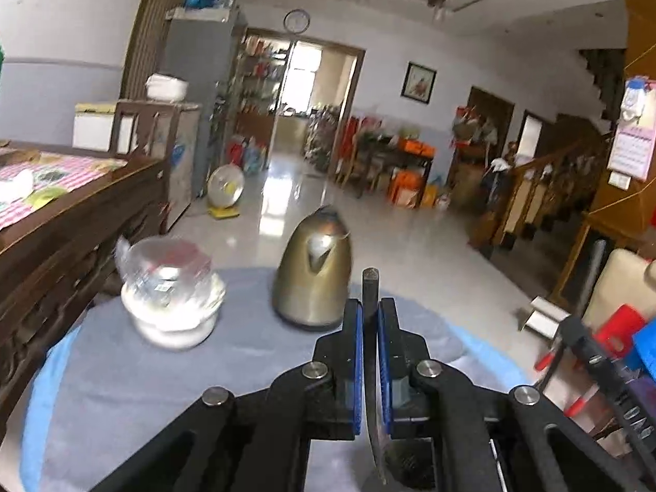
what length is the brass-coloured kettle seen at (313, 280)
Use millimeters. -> 236 millimeters.
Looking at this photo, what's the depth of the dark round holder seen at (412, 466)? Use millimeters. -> 285 millimeters.
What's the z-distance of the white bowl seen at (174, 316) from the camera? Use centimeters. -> 39.3 centimeters.
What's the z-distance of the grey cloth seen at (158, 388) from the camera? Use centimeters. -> 34.6 centimeters.
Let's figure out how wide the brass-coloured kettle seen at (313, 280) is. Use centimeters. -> 13.2 centimeters.
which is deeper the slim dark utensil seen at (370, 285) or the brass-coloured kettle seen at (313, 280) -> The brass-coloured kettle.
